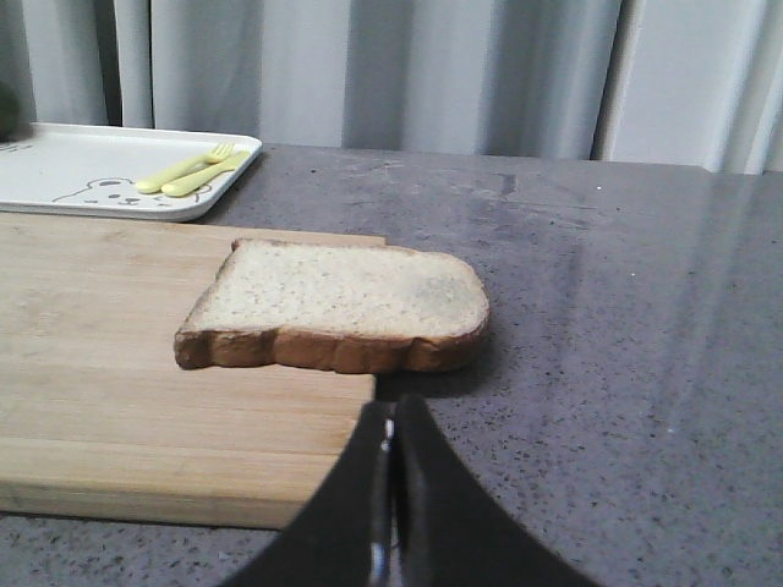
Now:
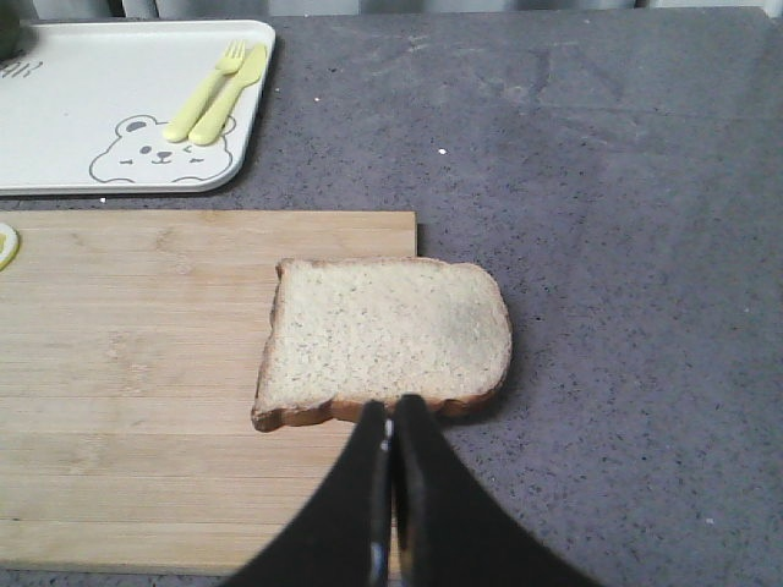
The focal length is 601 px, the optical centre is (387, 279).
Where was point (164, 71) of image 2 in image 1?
[150, 157]
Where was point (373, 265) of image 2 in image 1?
[339, 250]
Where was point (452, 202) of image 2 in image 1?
[423, 246]
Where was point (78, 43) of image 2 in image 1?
[72, 138]
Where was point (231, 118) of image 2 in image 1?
[207, 185]
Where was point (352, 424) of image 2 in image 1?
[298, 373]
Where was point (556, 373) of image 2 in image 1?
[539, 363]
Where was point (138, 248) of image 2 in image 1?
[82, 238]
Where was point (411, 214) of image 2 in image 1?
[381, 238]
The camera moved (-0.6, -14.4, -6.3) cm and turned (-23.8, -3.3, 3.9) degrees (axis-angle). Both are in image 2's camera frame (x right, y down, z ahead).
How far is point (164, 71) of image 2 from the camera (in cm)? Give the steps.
In image 1: (150, 157)
Lens distortion: small
Without the rotation = (150, 157) rotated by (23.8, 3.3, -3.9) degrees = (131, -119)
Disparity in y = -119 − 71 = -190 px
Pixels from centre = -119 − 279 = -398 px
Depth = (focal length × move down − pixels from centre × move ahead) / disparity = (601 × (-14.4) − (-398) × (-6.3)) / (-190) = (-8654.4 − 2507.4) / (-190) = -11161.8 / (-190) = 58.7 cm
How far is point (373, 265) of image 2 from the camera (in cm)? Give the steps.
In image 1: (339, 250)
Lens distortion: small
Without the rotation = (339, 250) rotated by (23.8, 3.3, -3.9) degrees = (359, -18)
Disparity in y = -18 − 265 = -283 px
Pixels from centre = -18 − 279 = -297 px
Depth = (focal length × move down − pixels from centre × move ahead) / disparity = (601 × (-14.4) − (-297) × (-6.3)) / (-283) = (-8654.4 − 1871.1) / (-283) = -10525.5 / (-283) = 37.2 cm
